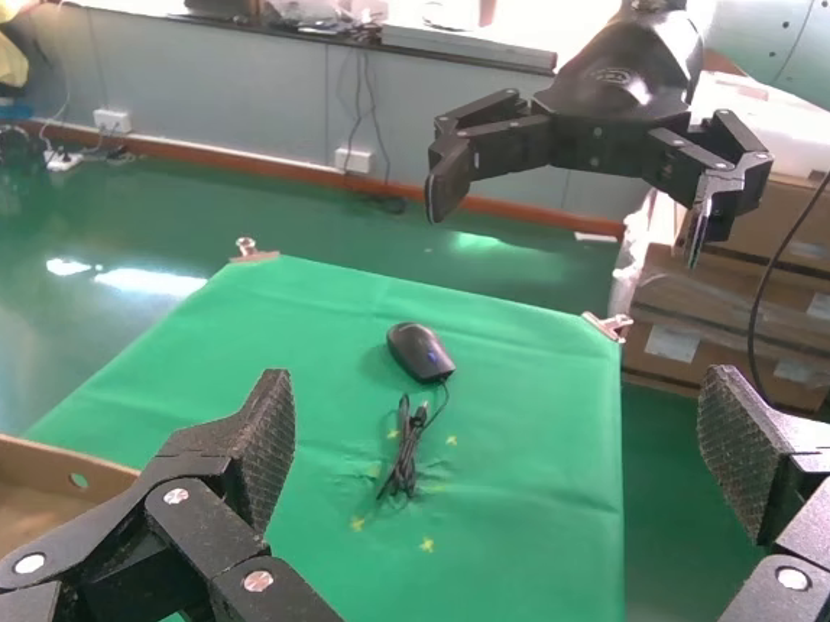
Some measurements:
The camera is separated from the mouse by 76.1 centimeters.
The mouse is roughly 5.9 centimeters across.
